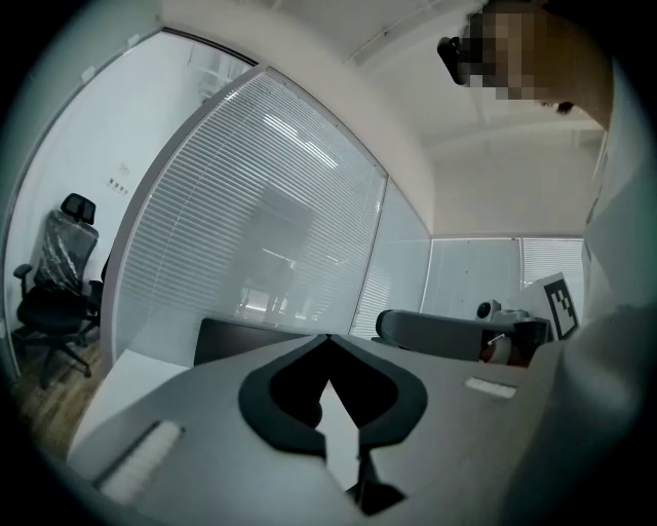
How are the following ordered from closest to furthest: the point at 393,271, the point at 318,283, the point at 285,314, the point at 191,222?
the point at 191,222
the point at 285,314
the point at 318,283
the point at 393,271

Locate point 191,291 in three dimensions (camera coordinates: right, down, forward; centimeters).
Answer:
(-48.8, 10.7, 44.1)

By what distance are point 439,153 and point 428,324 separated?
3074 millimetres

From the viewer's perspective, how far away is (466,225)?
1.505 meters

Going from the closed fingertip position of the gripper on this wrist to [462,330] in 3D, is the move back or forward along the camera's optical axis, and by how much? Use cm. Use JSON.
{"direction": "back", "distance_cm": 3.6}

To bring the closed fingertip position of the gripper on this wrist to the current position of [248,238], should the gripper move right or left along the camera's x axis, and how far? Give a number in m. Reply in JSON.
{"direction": "left", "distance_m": 0.322}

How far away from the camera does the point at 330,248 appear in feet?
2.650

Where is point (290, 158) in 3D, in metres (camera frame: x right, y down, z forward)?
(-0.185, -0.492, 0.651)

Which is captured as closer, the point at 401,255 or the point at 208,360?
the point at 208,360

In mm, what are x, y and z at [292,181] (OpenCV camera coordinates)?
(-170, -374, 666)

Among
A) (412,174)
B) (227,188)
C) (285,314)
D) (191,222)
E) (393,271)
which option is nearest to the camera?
(191,222)

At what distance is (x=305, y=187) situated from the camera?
710 millimetres

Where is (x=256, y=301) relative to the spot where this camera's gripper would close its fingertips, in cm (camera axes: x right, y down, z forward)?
(-30.3, 11.0, 47.6)

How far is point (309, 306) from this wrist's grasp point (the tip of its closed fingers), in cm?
65.8

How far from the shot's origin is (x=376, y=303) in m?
1.067

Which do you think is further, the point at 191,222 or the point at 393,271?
the point at 393,271

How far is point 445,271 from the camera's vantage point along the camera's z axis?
1560 millimetres

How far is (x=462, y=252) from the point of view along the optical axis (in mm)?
1470

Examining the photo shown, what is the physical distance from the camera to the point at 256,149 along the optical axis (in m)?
0.552

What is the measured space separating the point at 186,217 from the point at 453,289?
86.25 inches

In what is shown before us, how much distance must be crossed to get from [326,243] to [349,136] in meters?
0.773

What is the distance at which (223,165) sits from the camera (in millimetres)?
482

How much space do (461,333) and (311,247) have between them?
695 mm

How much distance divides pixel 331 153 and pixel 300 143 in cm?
20.0

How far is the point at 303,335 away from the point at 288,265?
1.137ft

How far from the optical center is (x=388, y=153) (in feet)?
3.769

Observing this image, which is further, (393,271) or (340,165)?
(393,271)
